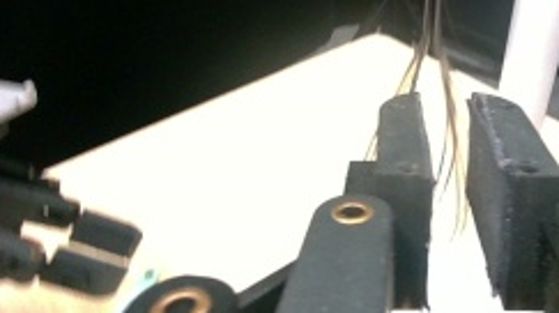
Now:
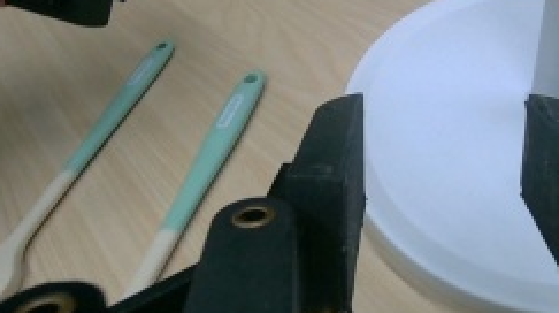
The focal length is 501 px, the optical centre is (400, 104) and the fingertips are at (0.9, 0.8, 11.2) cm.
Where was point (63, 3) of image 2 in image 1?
[86, 285]
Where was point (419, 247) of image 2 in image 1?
out of view
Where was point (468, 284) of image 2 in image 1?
out of view
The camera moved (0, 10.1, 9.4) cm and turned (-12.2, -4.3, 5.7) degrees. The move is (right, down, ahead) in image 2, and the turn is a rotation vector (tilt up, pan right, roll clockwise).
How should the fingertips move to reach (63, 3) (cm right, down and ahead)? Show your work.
Match in image 1: (86, 285)
Lens distortion: small
Without the rotation = (86, 285) rotated by (12.2, 4.3, -5.7) degrees = (164, 192)
Shift in y = 192 - 3 = 189 px
Pixels from centre = 192 - 104 = 88 px
Depth = (focal length * move down - pixels from centre * move ahead) / shift = (501 * 10.1 - 88 * 9.4) / 189 = (5060.1 - 827.2) / 189 = 4232.9 / 189 = 22.4 cm
Right of the camera ≈ -15.2 cm
Down from the camera ≈ -4.6 cm
From the fingertips = (right, down, depth) - fingertips = (-15.2, -4.6, 22.4) - (0.9, 0.8, 11.2) = (-16.1, -5.4, 11.2) cm
Would the fingertips close on that exact spot? no
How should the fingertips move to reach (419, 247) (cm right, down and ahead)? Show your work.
Match in image 1: out of view, so can't triangulate
Depth by eye ≈ 20.1 cm
Right of the camera = (x - centre x) * depth / focal length = (419 - 400) * 20.1 / 501 = 0.8 cm
Down from the camera = (y - centre y) * depth / focal length = (247 - 104) * 20.1 / 501 = 5.7 cm
From the fingertips = (right, down, depth) - fingertips = (0.8, 5.7, 20.1) - (0.9, 0.8, 11.2) = (-0.1, 4.9, 8.9) cm
Would the fingertips close on that exact spot? no
